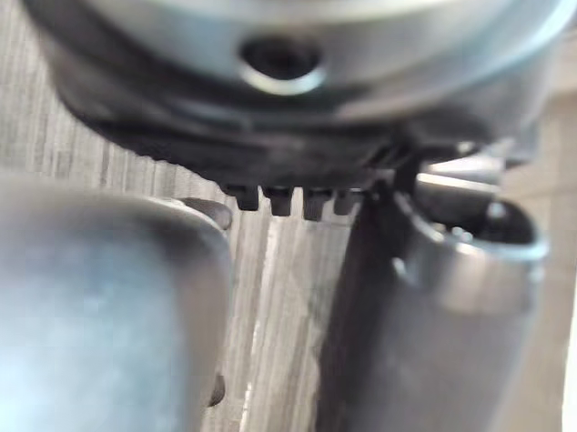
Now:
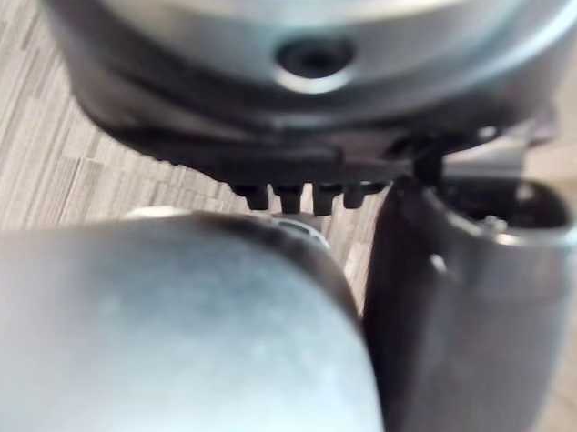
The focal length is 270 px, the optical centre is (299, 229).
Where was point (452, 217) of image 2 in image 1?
moved
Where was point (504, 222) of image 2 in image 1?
moved
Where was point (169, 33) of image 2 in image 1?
moved
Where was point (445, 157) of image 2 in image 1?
moved
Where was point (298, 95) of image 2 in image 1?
moved
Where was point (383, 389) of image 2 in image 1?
on the gripper
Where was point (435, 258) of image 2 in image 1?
moved
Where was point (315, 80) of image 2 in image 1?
moved
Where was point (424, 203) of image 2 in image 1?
on the gripper
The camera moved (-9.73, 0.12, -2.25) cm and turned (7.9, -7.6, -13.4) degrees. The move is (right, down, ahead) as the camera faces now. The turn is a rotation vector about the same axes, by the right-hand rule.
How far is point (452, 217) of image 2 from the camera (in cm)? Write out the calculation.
In image 1: it moved, so can't triangulate
Depth by eye ≈ 4.5 cm
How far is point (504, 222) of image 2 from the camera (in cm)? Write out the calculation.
In image 1: it moved, so can't triangulate
Depth by eye ≈ 4.9 cm
